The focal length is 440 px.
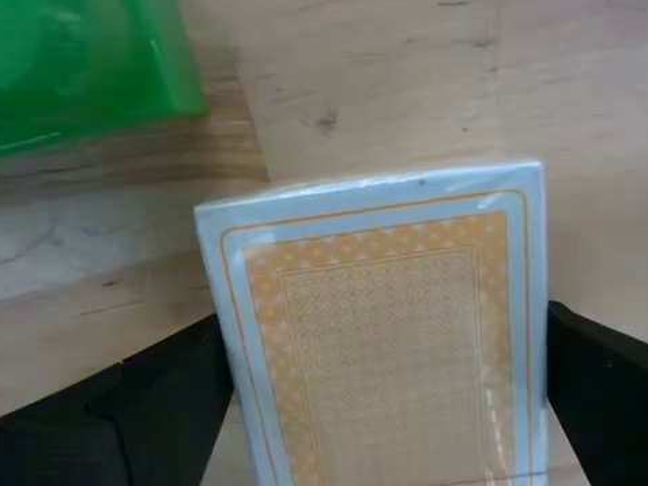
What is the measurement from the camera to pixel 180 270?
0.333ft

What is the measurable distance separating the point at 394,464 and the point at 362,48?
0.089m

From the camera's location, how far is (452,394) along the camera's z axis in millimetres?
91

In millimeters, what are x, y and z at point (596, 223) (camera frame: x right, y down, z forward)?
(60, -4, 94)

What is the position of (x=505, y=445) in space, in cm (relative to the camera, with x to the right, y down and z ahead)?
(4.0, 4.5, 9.5)

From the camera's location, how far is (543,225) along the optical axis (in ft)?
0.267

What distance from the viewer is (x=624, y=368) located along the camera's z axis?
7.1 centimetres

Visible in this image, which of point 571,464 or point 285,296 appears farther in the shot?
point 571,464

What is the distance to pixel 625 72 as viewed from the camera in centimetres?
8.5

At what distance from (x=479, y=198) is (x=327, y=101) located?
0.118 feet

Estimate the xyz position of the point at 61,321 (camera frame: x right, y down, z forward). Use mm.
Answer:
(-62, 19, 107)

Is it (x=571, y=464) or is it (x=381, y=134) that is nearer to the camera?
(x=381, y=134)

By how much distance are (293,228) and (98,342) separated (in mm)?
61

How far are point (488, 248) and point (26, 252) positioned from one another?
0.328ft

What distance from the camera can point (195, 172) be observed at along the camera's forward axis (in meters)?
0.095

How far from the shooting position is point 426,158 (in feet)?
0.301

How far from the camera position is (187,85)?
8.2 centimetres

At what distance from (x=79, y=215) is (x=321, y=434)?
71 millimetres

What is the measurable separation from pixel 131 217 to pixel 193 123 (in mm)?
25

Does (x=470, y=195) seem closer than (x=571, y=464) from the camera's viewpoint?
Yes

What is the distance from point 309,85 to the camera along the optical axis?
3.49 inches
